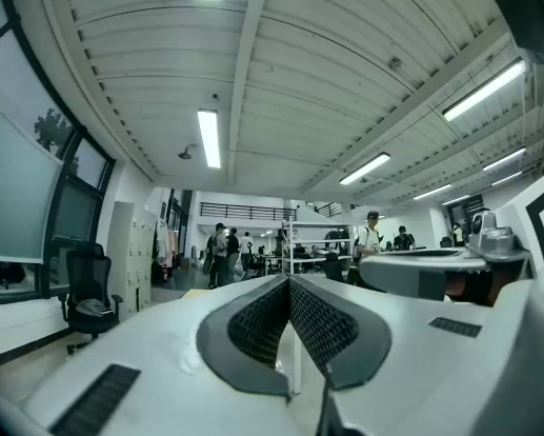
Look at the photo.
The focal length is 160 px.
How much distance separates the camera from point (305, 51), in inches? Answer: ~36.7 in
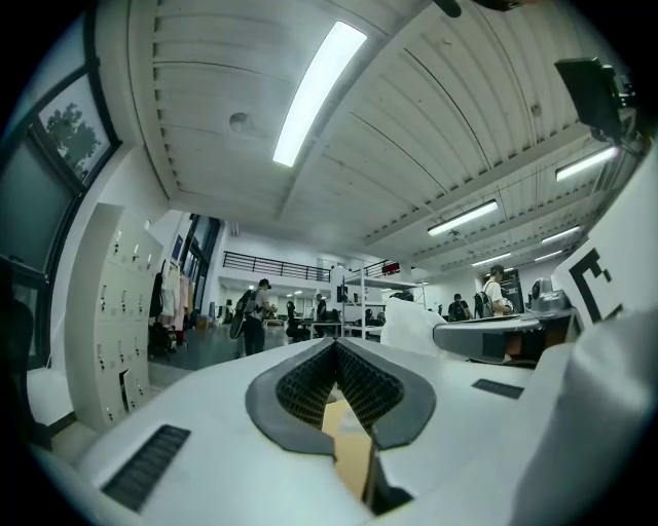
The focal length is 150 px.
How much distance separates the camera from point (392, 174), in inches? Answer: ~67.5 in
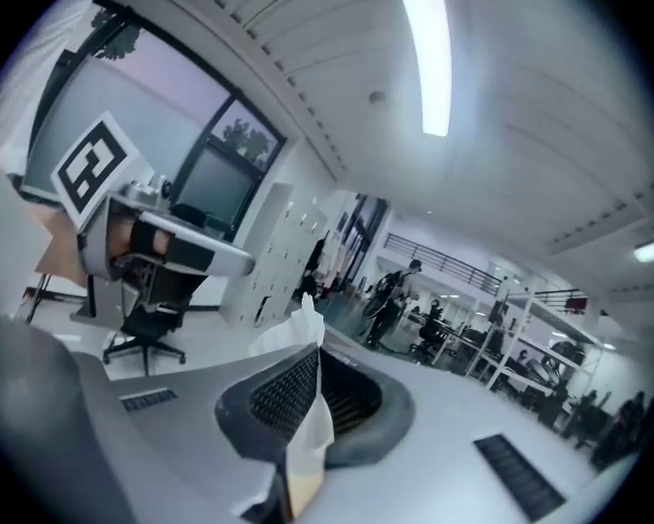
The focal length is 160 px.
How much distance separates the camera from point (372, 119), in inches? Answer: ~57.0 in
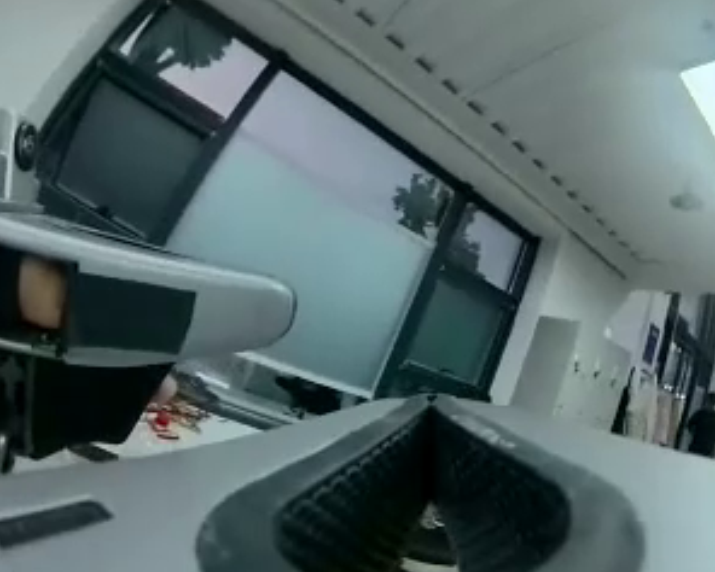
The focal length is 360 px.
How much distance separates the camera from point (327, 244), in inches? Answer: ~94.9 in
